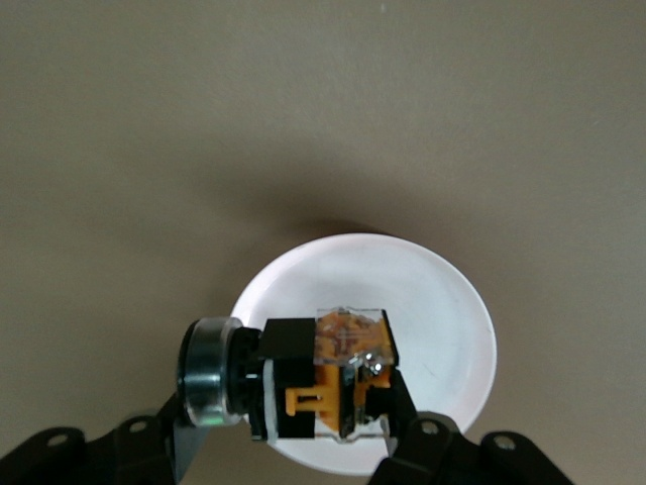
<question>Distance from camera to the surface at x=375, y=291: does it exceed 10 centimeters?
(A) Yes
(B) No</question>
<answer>(A) Yes</answer>
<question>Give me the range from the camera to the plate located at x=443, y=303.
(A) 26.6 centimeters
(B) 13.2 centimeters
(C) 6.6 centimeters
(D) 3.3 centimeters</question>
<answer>(A) 26.6 centimeters</answer>
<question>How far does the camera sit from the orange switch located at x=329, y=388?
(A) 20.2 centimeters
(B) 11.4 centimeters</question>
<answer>(B) 11.4 centimeters</answer>
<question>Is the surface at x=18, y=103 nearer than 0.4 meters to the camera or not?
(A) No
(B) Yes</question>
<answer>(B) Yes</answer>
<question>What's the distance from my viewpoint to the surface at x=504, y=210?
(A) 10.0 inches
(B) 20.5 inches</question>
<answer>(A) 10.0 inches</answer>
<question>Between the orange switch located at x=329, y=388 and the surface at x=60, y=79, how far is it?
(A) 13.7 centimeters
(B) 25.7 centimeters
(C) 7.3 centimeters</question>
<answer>(B) 25.7 centimeters</answer>
